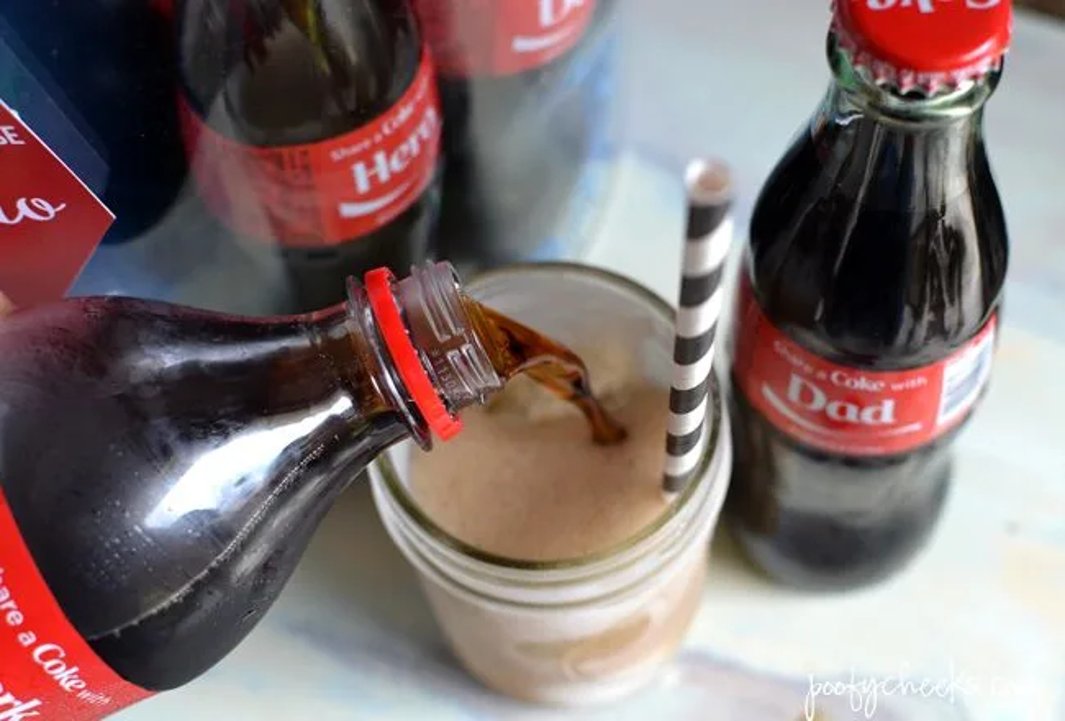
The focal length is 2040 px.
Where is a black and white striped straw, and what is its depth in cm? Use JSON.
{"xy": [698, 313], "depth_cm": 39.4}
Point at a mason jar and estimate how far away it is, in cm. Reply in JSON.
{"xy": [593, 590], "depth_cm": 44.7}
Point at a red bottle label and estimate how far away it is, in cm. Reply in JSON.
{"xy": [854, 392], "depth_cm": 43.8}
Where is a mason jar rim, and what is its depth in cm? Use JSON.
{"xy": [629, 539], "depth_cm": 44.5}
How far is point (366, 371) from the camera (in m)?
0.409
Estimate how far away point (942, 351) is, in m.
0.434
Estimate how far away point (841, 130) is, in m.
0.419
